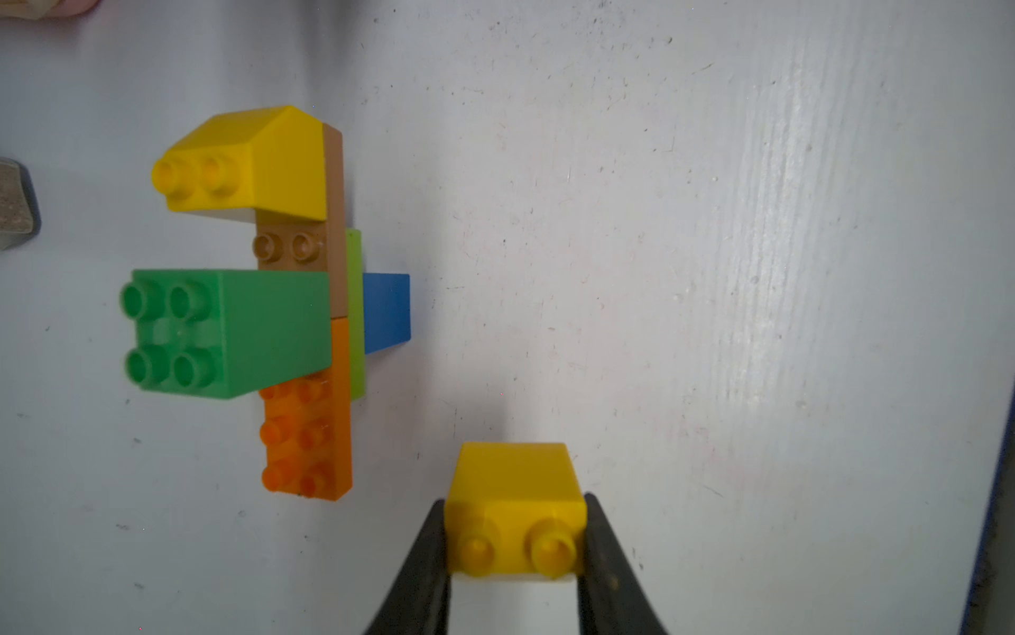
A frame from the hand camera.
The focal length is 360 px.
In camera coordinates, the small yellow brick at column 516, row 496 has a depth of 0.080 m.
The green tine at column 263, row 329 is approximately 0.031 m in width.
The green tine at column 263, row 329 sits 0.102 m from the camera.
